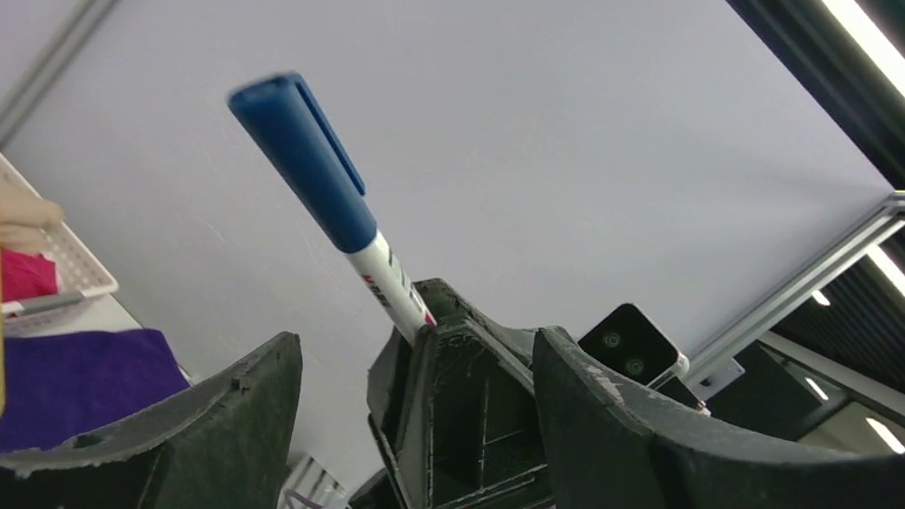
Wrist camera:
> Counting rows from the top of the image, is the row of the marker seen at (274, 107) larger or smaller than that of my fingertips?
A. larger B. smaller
B
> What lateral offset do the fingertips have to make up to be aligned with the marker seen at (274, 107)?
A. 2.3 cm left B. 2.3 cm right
A
